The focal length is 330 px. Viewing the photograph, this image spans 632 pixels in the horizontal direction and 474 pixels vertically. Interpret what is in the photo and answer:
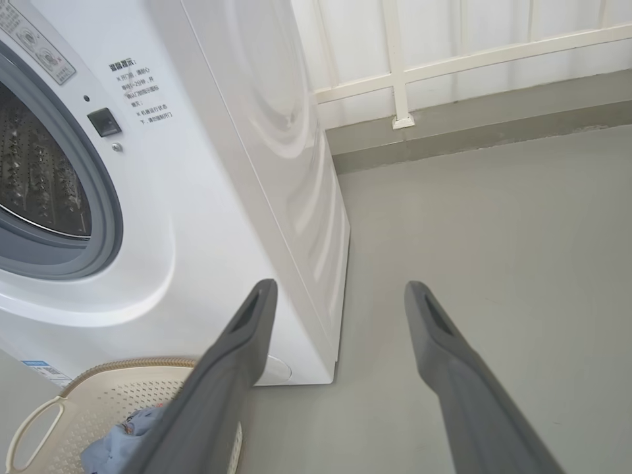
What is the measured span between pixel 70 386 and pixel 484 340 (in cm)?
63.9

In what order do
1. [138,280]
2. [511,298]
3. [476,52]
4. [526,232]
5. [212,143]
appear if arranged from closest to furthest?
[212,143] < [138,280] < [511,298] < [526,232] < [476,52]

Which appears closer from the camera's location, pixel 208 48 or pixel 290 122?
pixel 208 48

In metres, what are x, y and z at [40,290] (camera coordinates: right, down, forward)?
(-0.384, 0.075, 0.460)

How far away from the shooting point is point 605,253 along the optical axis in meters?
0.54

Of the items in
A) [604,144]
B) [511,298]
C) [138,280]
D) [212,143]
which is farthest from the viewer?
[604,144]

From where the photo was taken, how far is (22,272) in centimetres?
43.1

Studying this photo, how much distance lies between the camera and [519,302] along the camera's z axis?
521 mm

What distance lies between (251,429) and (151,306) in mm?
246

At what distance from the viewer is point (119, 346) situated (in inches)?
19.47

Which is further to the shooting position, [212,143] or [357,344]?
[357,344]

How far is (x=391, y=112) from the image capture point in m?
1.05

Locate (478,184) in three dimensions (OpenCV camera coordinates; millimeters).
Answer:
(413, -132, 807)

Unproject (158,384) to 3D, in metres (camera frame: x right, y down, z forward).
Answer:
(-0.247, 0.232, 0.516)

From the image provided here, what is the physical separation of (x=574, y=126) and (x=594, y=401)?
782mm

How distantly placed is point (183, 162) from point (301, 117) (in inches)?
10.76

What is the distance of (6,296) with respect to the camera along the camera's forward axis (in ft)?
1.54

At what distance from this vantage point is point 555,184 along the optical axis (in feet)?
2.37

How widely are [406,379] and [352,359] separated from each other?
9.3 cm

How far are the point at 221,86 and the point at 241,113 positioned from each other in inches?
1.36

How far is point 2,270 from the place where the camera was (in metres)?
0.44

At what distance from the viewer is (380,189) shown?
3.014 ft
